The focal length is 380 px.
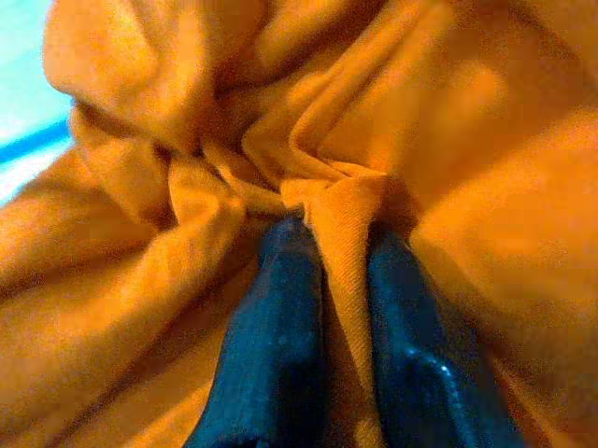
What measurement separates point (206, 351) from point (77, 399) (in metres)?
0.03

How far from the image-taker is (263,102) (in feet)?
0.30

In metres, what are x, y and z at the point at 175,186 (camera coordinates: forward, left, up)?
(0.090, 0.030, 0.008)

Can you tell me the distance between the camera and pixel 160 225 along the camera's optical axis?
0.10 metres

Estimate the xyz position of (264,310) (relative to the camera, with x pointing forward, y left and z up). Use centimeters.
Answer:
(6.1, 0.6, -1.4)

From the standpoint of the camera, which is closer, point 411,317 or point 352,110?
point 411,317

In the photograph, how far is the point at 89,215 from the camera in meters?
0.09

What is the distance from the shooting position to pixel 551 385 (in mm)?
65

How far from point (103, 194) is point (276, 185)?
0.139 feet

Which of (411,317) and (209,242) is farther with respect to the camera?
(209,242)

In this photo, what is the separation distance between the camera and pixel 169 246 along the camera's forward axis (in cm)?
8.3

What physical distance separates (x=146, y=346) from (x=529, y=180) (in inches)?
3.27

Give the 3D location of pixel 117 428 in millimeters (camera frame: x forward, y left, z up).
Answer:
(79, 39, -44)

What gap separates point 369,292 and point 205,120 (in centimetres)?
5.5

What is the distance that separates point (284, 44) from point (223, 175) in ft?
0.11

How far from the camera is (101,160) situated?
0.09 m

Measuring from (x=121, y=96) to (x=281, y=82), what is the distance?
36 millimetres

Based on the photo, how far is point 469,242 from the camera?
0.241ft

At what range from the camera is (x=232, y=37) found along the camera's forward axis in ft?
0.26

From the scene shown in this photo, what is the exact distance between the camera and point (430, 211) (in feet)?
0.28
